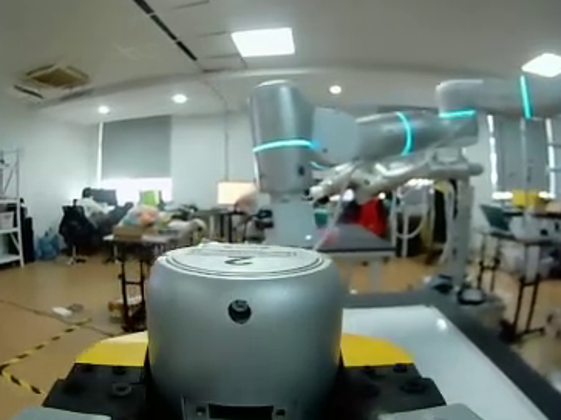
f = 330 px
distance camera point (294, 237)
Approx. 0.533 metres
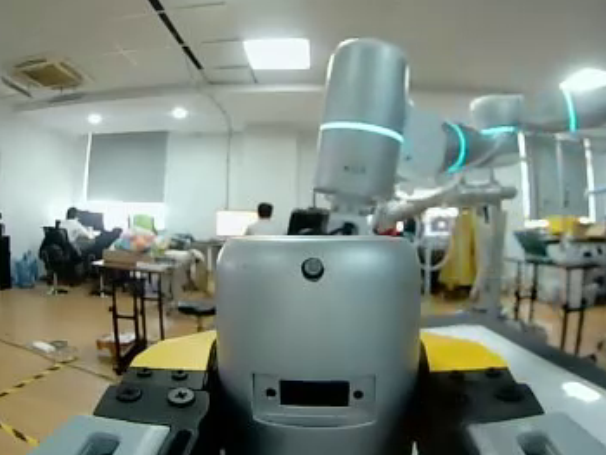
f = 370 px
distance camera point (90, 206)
Approx. 4.912 metres
